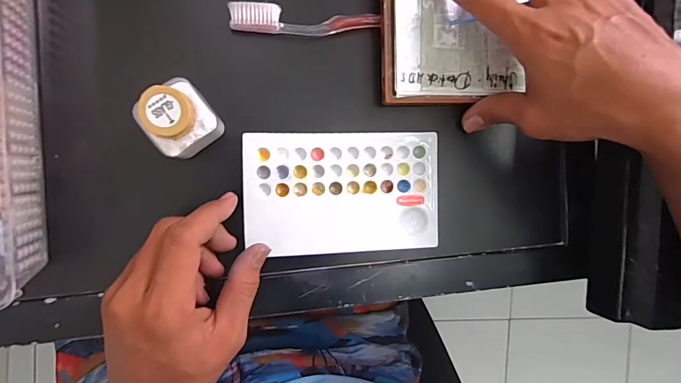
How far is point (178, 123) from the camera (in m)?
0.24
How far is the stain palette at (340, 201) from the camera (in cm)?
31.1
